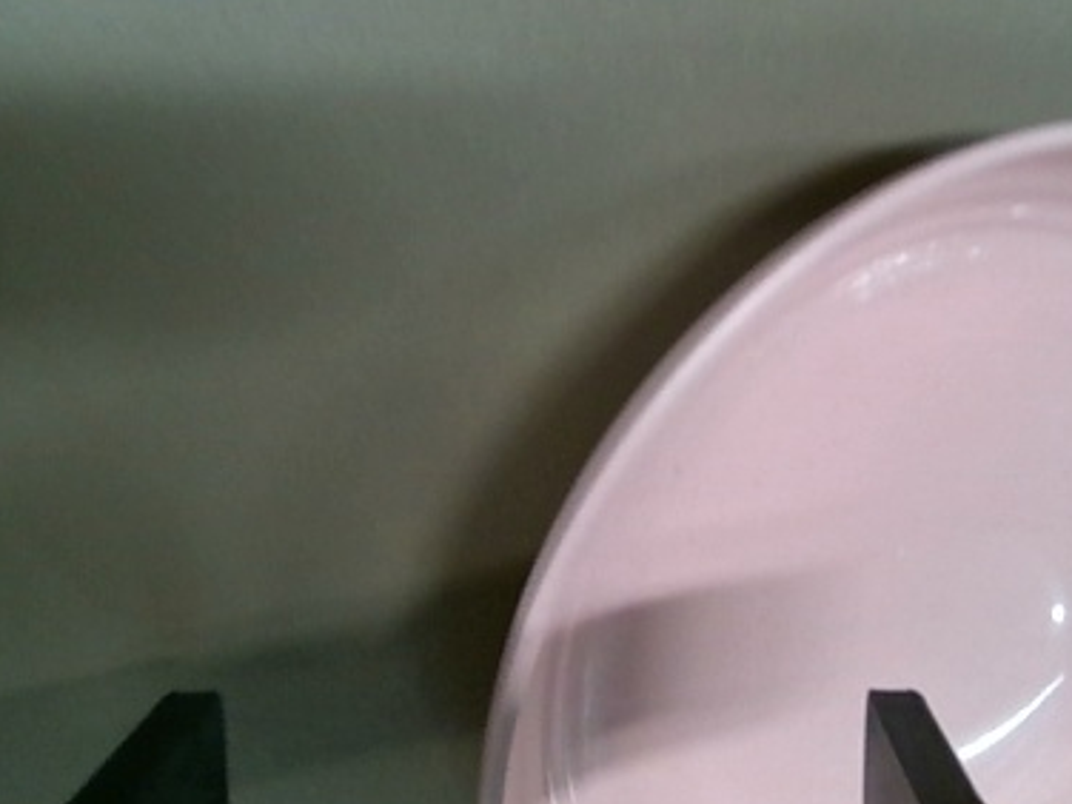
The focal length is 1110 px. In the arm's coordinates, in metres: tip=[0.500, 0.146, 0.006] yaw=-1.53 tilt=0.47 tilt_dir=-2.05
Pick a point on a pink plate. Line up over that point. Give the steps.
Pink plate: at (1027, 451)
Spot straight below the gripper: (545, 715)
Offset right in the image ≈ 0.104 m
Offset up in the image ≈ 0.016 m
Image right, in the arm's axes = (cos(yaw), sin(yaw)) = (cos(-1.53), sin(-1.53)) = (0.041, -0.999)
Image up, in the arm's axes = (-sin(yaw), cos(yaw)) = (0.999, 0.041)
Move = offset right × image right + offset up × image up = 0.104 × (0.041, -0.999) + 0.016 × (0.999, 0.041) = (0.020, -0.103) m
New position = tip + move = (0.500, 0.146) + (0.020, -0.103) = (0.520, 0.043) m
Length of the move = √(0.020² + (-0.103)²) = 0.105 m
Lined up before moving (within 0.02 m)? 0.105 ≥ 0.02, so no
